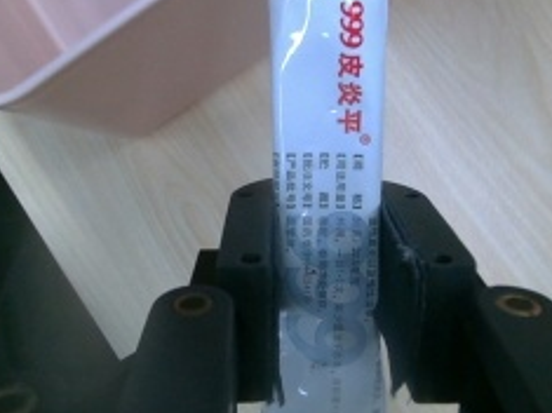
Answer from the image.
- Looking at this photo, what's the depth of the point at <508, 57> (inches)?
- roughly 9.8 inches
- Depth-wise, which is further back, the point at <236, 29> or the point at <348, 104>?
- the point at <236, 29>
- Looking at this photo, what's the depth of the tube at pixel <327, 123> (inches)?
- roughly 3.5 inches
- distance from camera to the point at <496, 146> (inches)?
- roughly 9.8 inches
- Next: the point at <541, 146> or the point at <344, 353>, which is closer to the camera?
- the point at <344, 353>
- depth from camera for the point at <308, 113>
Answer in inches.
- roughly 3.5 inches
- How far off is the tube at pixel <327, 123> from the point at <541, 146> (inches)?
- roughly 7.9 inches
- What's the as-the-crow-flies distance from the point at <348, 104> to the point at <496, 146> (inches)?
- roughly 7.4 inches
